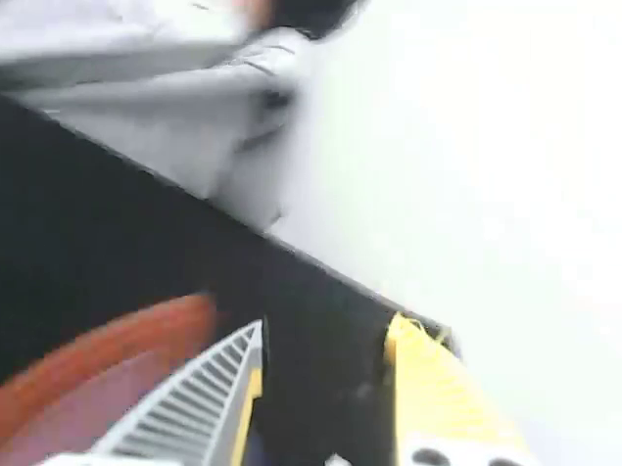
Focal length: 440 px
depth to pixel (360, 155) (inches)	45.9
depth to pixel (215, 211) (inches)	20.1
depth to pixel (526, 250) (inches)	31.5
